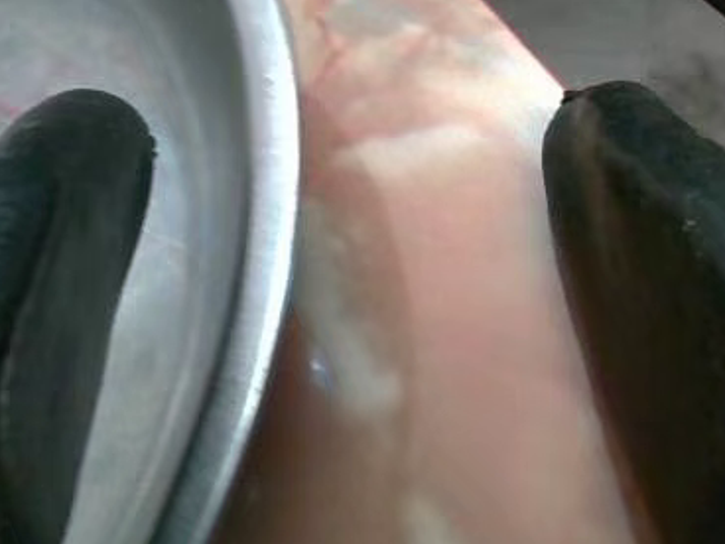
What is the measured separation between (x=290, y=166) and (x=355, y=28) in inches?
1.93

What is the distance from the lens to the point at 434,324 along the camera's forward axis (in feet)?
0.332

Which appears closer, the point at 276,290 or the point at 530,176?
the point at 276,290

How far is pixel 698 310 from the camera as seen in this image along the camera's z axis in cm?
6.7

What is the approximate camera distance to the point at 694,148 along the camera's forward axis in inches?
3.01

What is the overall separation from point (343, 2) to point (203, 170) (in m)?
0.040

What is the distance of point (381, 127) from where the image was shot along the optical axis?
0.391ft

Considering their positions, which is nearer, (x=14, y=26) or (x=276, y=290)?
(x=276, y=290)

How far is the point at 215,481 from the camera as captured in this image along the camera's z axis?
0.074 meters

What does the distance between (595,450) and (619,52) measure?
94.1 cm

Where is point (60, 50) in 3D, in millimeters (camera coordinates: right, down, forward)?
(-56, -41, 140)

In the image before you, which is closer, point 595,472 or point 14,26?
point 595,472

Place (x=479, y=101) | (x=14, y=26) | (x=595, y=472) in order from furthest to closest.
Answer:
(x=14, y=26) → (x=479, y=101) → (x=595, y=472)

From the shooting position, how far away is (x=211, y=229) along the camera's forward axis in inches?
4.47

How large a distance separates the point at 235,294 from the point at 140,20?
7.4 centimetres

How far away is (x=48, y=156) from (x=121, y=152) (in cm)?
1.2

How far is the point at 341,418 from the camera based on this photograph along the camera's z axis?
3.89 inches

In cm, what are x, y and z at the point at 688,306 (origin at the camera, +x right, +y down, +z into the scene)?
(2.7, 0.3, 6.8)

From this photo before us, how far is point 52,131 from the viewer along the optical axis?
7.6 centimetres

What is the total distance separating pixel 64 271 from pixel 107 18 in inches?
3.48

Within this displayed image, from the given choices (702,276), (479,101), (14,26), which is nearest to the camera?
(702,276)

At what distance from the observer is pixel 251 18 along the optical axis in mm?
104

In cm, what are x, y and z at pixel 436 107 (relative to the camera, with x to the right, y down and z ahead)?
(1.1, -2.5, 11.8)
